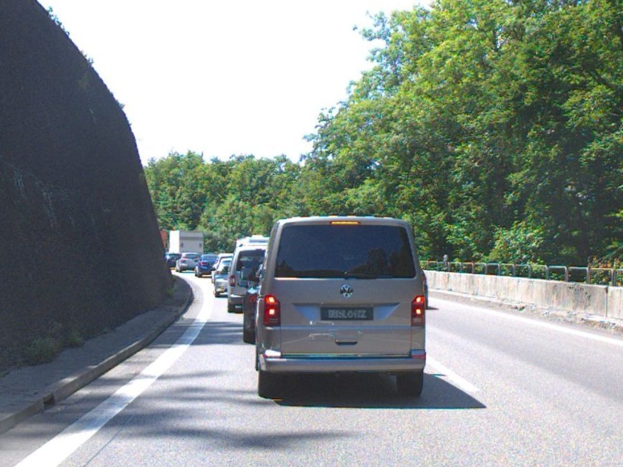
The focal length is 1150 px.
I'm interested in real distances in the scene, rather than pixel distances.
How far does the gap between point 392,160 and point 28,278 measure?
61.8 m

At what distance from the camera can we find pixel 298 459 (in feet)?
28.3

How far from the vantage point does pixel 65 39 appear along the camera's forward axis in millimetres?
28207

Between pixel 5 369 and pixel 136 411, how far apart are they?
2.74 meters

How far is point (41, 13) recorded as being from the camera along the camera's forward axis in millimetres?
24790

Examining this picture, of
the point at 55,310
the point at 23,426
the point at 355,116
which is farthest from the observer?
the point at 355,116

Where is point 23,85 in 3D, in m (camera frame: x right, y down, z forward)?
(-5.07, -2.48, 20.40)

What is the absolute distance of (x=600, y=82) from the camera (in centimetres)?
4306

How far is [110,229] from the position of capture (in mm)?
26457

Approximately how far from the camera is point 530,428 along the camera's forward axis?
414 inches

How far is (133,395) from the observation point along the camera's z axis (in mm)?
12669

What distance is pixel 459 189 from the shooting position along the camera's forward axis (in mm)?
62368

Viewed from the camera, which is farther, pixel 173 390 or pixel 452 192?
pixel 452 192

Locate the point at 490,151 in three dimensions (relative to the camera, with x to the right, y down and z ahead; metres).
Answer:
(8.73, -3.85, 56.02)

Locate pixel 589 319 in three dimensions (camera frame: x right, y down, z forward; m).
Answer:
(6.36, 1.88, 26.14)

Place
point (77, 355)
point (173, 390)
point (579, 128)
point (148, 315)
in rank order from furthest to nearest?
point (579, 128)
point (148, 315)
point (77, 355)
point (173, 390)

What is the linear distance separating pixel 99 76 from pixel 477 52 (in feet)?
75.2

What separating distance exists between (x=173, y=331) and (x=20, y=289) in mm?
8437

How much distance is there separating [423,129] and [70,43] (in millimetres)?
39873

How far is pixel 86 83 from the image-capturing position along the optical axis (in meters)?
29.5

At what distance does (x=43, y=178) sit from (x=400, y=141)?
162ft

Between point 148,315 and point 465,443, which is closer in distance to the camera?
point 465,443

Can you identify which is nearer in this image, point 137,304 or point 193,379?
point 193,379
